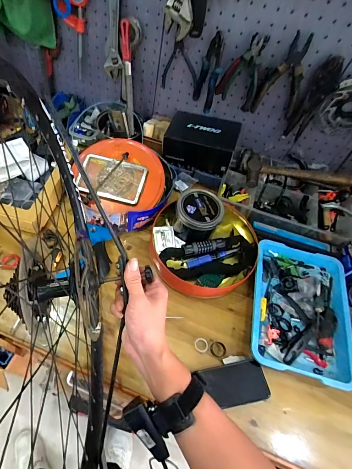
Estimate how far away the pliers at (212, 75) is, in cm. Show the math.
Opposite edges: (222, 36), (203, 112)
Physical size across the view ≈ 20.6 cm
Apparent size = √((222 − 203)² + (112 − 36)²) = 78 px
Focal length ≈ 280 px
Depth = focal length × physical size / apparent size = 280 × 20.6 / 78 = 73.9 cm
